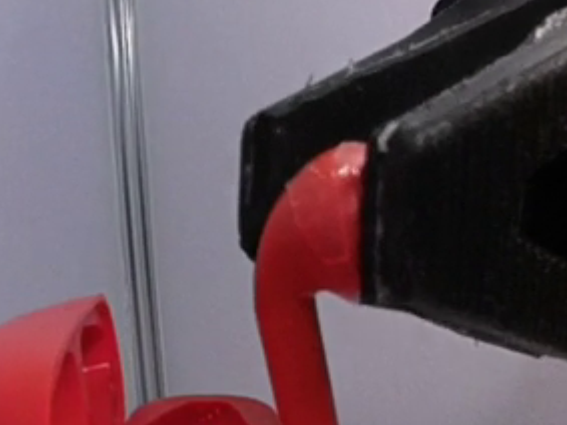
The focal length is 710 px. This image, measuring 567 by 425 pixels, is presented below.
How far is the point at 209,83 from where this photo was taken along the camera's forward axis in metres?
0.90

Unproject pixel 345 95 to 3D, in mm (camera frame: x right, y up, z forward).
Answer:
(7, 13, 80)

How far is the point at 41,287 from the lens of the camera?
0.83 metres

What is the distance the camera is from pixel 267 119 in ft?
0.25

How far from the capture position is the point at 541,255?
73 mm

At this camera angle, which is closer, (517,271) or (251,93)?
(517,271)

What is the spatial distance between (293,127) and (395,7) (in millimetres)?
742

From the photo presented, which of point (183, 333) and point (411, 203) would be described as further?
point (183, 333)

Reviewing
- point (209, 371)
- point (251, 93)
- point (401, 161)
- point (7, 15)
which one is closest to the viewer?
point (401, 161)

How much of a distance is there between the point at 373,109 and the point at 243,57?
2.672ft

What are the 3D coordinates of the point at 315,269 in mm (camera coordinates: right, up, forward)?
(3, -5, 67)

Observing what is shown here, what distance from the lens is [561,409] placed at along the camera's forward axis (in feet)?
2.39

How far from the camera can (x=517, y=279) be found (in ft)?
0.23

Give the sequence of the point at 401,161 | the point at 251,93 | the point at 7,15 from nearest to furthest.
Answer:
the point at 401,161, the point at 7,15, the point at 251,93

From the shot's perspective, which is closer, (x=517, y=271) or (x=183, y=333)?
(x=517, y=271)

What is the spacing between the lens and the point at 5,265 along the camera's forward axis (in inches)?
30.54

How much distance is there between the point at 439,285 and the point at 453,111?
0.053 ft

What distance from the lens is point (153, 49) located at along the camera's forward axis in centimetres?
93.7

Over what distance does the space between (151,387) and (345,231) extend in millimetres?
977

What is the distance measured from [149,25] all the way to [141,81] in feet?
0.26

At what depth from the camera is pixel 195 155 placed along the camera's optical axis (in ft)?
3.03

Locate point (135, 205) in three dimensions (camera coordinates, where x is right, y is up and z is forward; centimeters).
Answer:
(-20.4, 0.9, 96.3)

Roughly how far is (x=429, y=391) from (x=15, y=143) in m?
0.57
